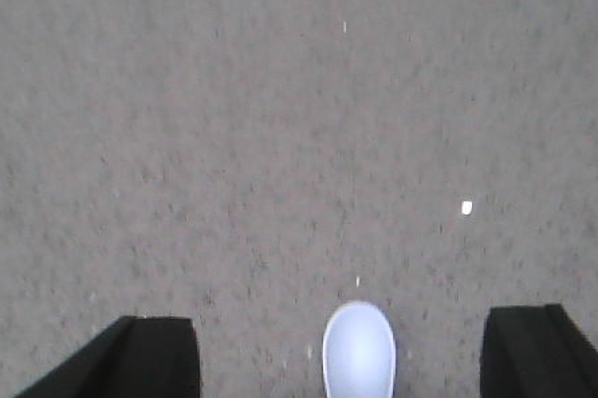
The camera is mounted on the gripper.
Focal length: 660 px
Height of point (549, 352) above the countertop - 23.8 cm
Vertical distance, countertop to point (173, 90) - 0.0 cm
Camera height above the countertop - 33.1 cm
